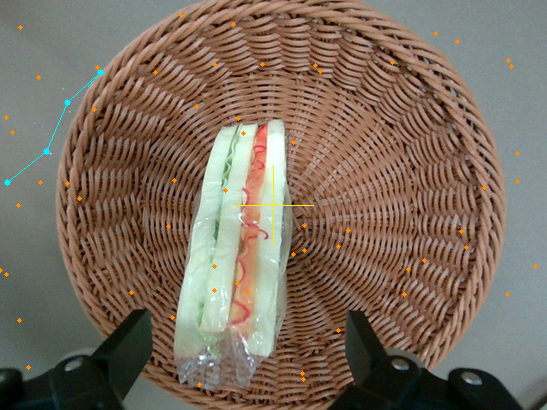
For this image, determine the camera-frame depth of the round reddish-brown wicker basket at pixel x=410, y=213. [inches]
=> 10.0
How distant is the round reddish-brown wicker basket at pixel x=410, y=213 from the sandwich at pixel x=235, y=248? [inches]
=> 5.9
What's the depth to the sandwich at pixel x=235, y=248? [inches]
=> 6.7
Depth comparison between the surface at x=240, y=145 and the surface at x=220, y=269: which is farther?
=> surface at x=240, y=145
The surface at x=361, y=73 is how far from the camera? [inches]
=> 8.6
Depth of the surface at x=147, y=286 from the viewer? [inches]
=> 10.5
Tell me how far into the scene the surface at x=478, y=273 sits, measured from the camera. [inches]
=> 8.3
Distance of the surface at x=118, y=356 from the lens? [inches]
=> 4.6
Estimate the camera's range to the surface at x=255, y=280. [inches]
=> 6.5
